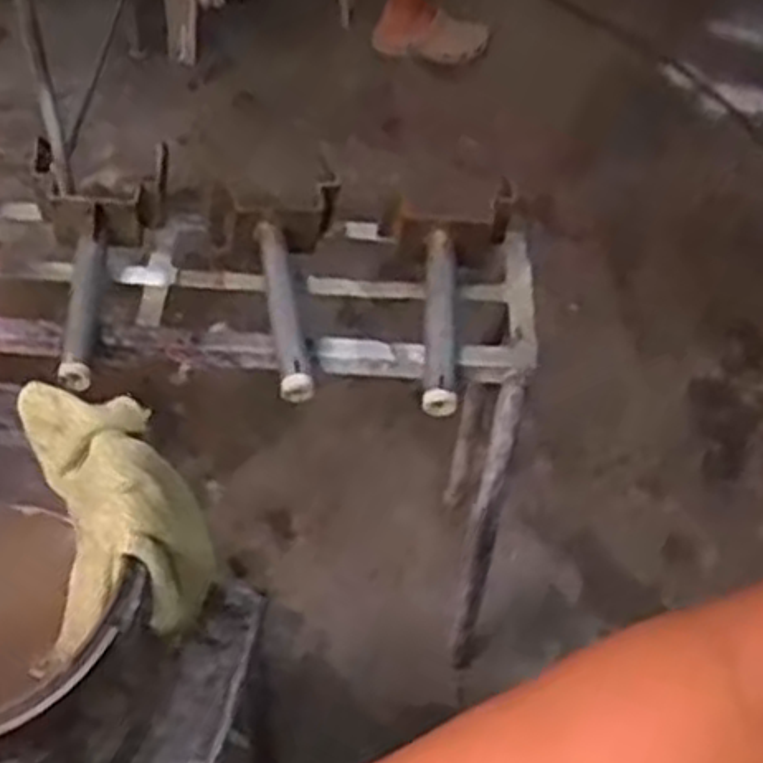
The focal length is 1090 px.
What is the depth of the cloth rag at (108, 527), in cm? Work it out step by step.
Opposite edges: (28, 382), (52, 674)
Physical size ≈ 18.5 cm
Apparent size = √((52 − 28)² + (674 − 382)²) = 293 px
Depth = focal length × physical size / apparent size = 1090 × 18.5 / 293 = 68.8 cm
